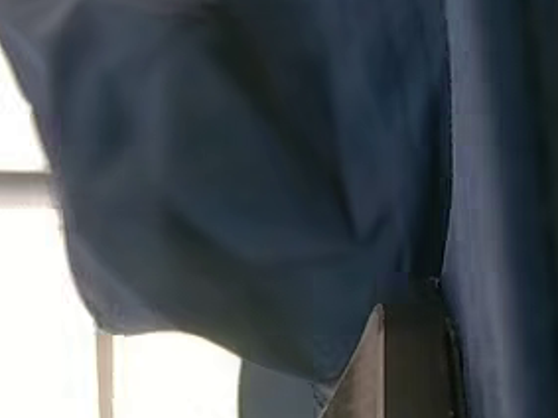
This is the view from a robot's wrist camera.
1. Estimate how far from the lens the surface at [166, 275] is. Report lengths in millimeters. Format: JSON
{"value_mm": 141}
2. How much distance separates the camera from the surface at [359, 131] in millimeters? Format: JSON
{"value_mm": 129}
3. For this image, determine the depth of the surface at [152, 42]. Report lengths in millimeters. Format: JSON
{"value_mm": 151}
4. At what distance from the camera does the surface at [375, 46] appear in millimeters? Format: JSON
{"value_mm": 127}
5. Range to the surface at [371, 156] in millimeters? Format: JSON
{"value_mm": 125}
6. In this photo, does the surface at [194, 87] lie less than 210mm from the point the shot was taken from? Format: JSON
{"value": true}
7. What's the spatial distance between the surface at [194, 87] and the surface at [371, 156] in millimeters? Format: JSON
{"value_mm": 37}
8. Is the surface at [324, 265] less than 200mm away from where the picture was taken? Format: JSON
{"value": true}
